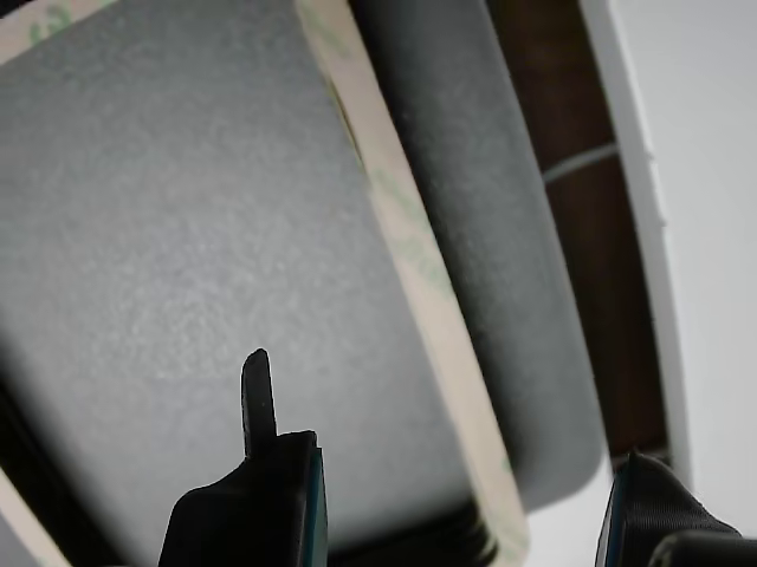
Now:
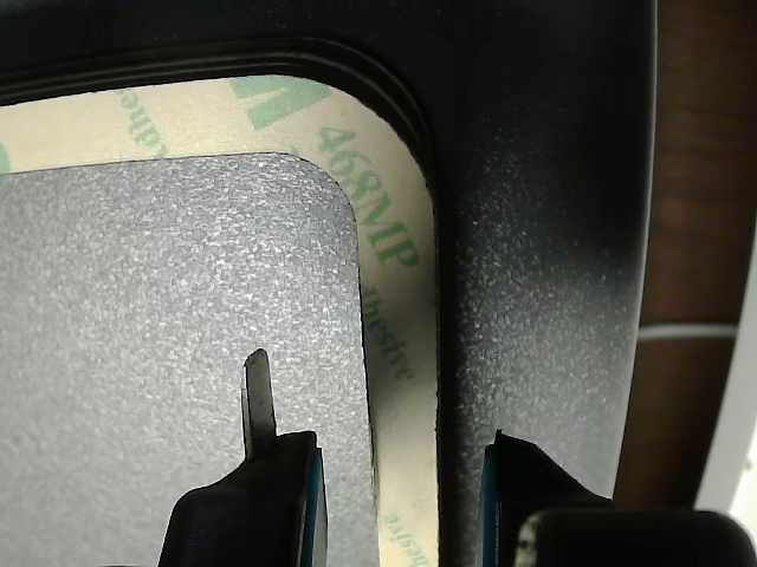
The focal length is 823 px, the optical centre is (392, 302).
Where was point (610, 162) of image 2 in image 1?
out of view
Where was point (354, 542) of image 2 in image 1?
[367, 276]
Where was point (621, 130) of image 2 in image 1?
out of view
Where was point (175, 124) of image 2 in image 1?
out of view
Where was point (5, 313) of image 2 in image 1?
[64, 188]
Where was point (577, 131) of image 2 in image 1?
out of view
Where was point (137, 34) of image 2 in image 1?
out of view
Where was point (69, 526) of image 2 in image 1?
[146, 365]
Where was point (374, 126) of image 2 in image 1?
out of view
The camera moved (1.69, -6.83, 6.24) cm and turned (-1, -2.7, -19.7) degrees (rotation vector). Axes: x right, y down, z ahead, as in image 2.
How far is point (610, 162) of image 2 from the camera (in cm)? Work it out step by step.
Match in image 1: out of view, so can't triangulate
Depth: about 13.7 cm
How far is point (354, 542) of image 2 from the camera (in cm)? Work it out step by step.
Match in image 1: (367, 276)
Lens distortion: too large to triangulate
Depth: about 18.4 cm
